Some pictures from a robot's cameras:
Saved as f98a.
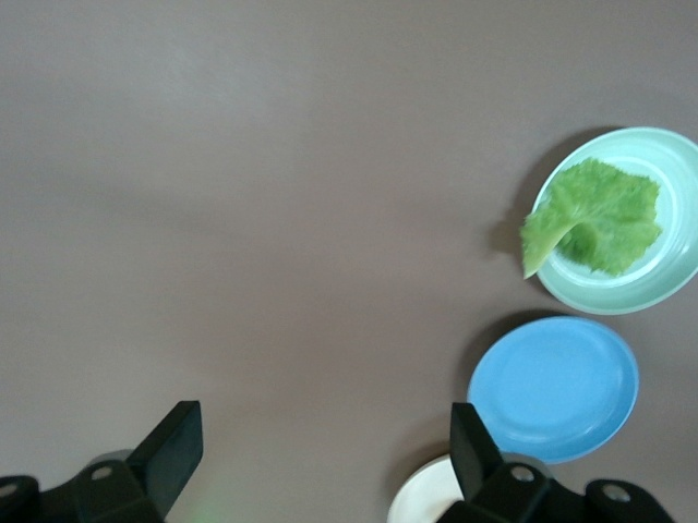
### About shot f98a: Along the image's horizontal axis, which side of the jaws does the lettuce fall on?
Right.

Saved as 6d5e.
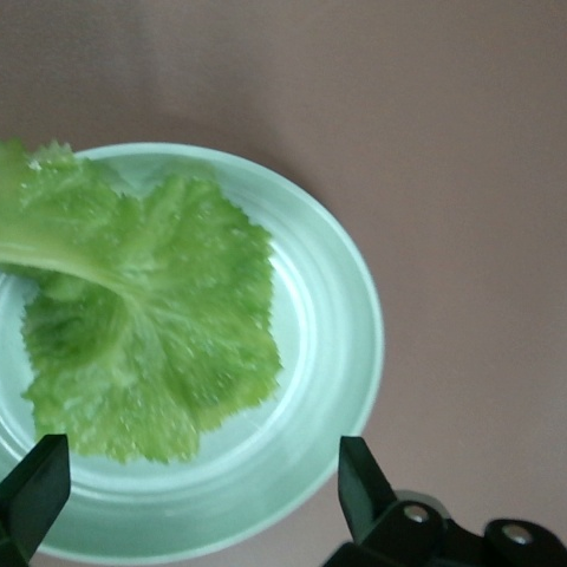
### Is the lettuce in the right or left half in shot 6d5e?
Left.

